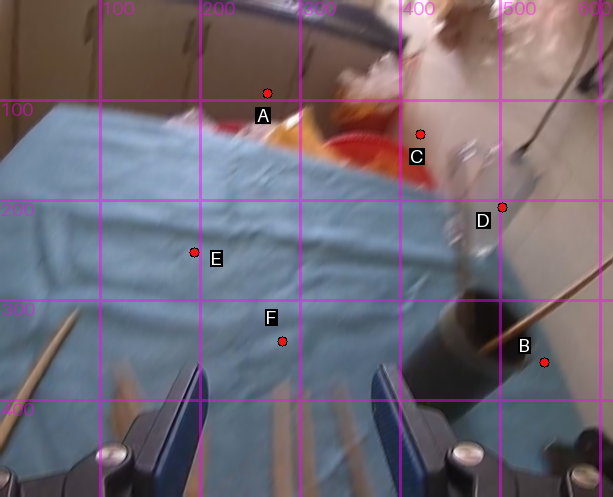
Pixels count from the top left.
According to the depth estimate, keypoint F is 33.6 centimeters from the camera.
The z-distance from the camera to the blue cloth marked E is 37.6 centimeters.
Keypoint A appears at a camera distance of 141.2 centimeters.
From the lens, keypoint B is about 43.2 centimeters away.
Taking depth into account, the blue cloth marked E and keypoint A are 118.2 centimeters apart.
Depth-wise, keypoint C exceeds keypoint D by 63.2 centimeters.
